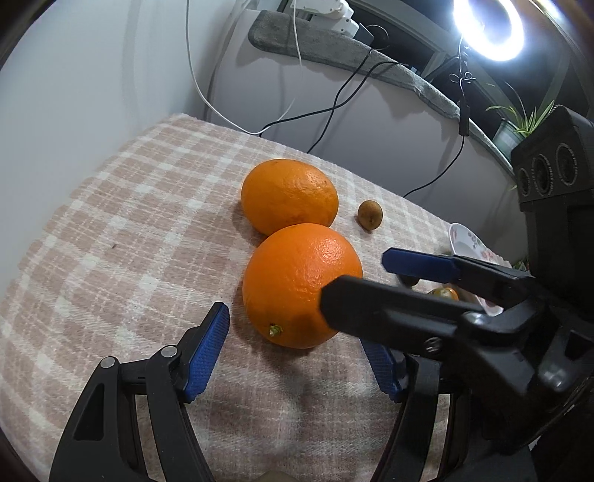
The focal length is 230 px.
**Question:** How wide is the small kiwi at (370, 214), so I know how far to open the claw? [cm] Digits only.
**Answer:** 3.0

**Question:** please estimate depth for the white floral plate at (469, 246)
[cm] Digits only.
**Answer:** 28.2

**Question:** how far away is the small kiwi at (370, 214) from the camera in this shot
[cm] Digits only.
**Answer:** 21.8

